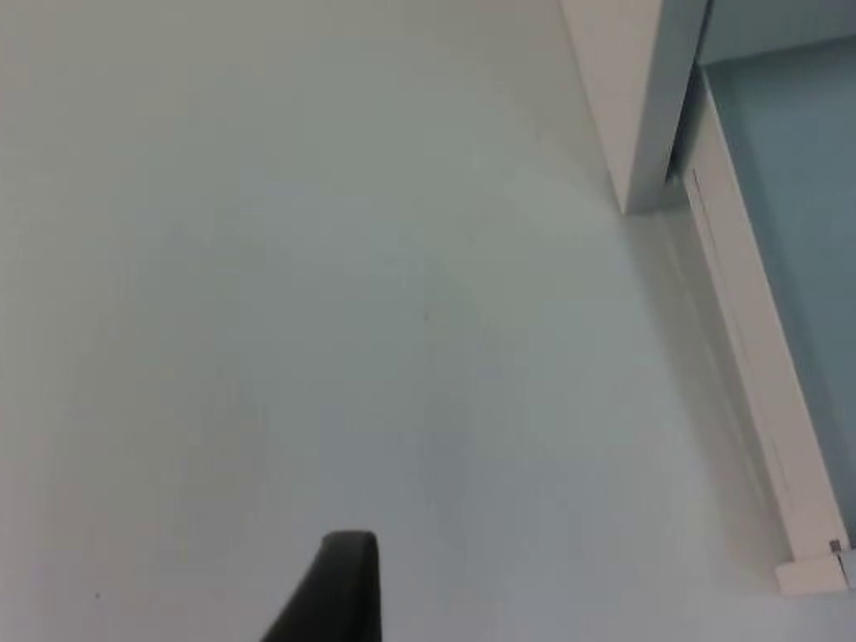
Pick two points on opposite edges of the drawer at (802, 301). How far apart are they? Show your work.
Actual size: about 19.6 cm
Edges: (802, 50), (802, 591)
Apparent size = 591 - 50 = 541 px
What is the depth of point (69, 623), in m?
0.402
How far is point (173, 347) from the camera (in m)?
0.447
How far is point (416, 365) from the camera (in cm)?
43.0
